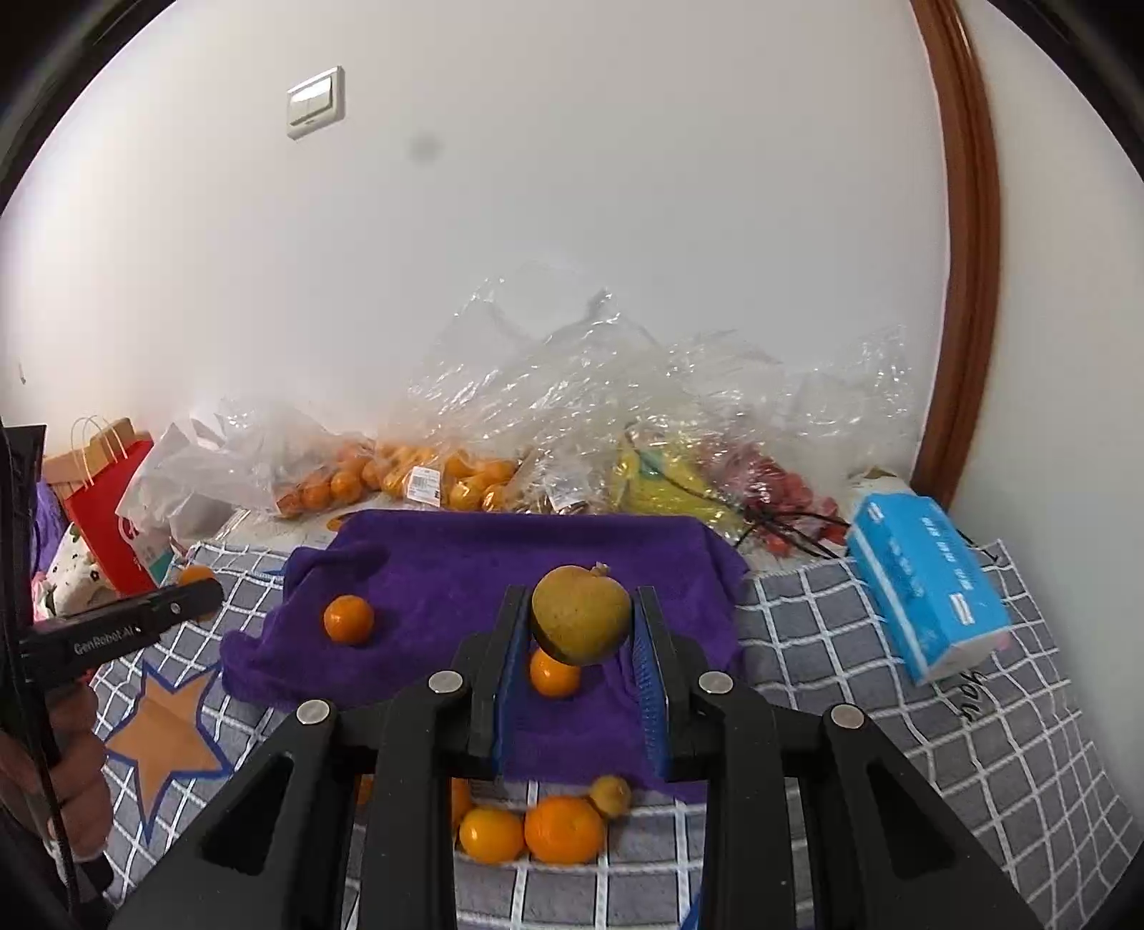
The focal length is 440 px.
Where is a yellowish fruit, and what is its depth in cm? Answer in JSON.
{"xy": [581, 612], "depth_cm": 10.4}
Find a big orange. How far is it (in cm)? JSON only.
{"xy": [565, 831], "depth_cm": 16.8}
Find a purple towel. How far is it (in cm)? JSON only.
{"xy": [435, 576], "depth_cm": 36.7}
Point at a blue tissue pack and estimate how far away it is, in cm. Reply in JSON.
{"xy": [943, 612], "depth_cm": 21.1}
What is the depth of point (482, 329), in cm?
39.0
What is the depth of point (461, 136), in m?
0.348
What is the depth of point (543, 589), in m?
0.110
